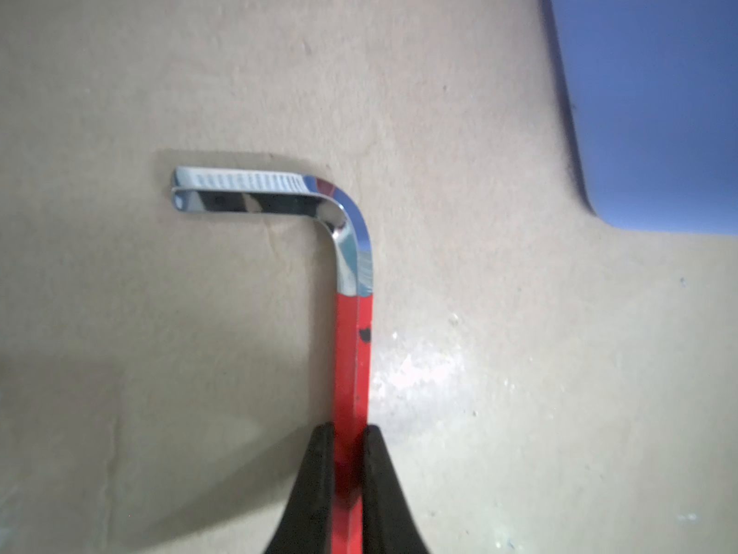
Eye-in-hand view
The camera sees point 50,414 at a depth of 0.074 m.
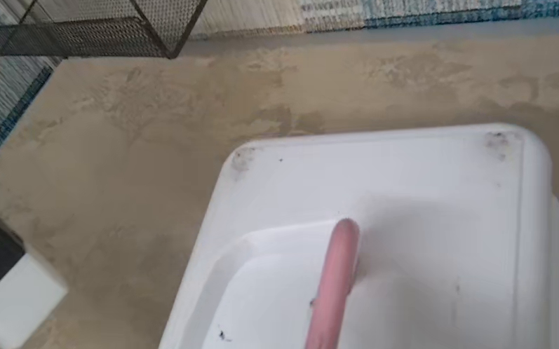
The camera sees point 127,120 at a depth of 0.538 m.
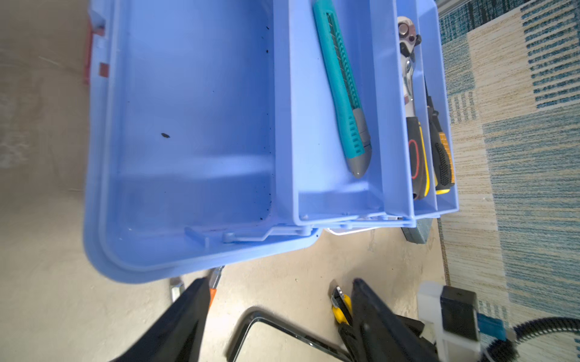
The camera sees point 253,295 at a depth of 0.209 m.
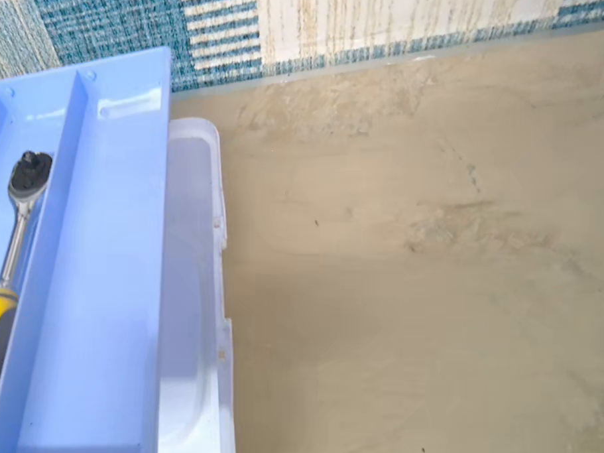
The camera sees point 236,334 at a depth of 0.295 m.
